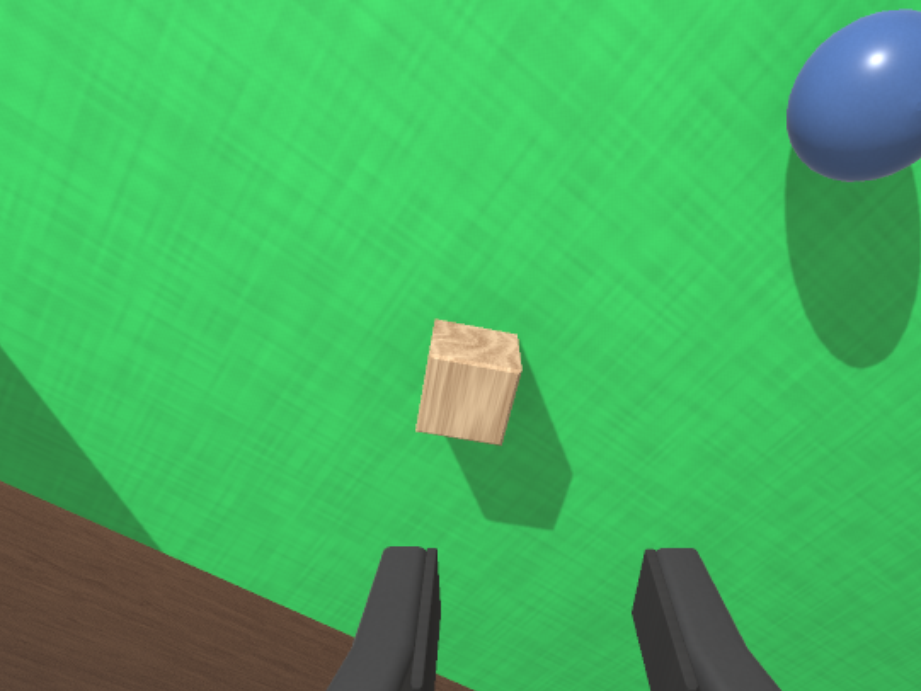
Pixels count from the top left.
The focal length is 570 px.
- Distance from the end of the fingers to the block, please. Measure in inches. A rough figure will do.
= 4
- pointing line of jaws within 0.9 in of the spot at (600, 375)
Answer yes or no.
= No.
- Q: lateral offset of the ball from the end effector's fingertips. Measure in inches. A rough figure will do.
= right: 3
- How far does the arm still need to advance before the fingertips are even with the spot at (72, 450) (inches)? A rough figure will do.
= 5
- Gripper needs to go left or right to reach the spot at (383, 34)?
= left
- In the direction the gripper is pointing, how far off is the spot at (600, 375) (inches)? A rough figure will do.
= 5
